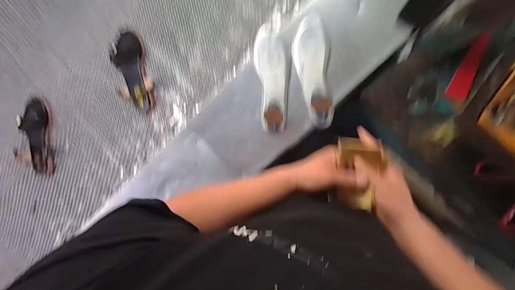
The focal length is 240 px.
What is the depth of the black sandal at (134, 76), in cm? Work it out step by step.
Edge pixels: (122, 31), (143, 112)
Physical size ≈ 24.3 cm
Apparent size = √((143 − 122)² + (112 − 31)²) = 84 px
Distance from the camera = focal length × physical size / apparent size = 240 × 24.3 / 84 = 69.4 cm
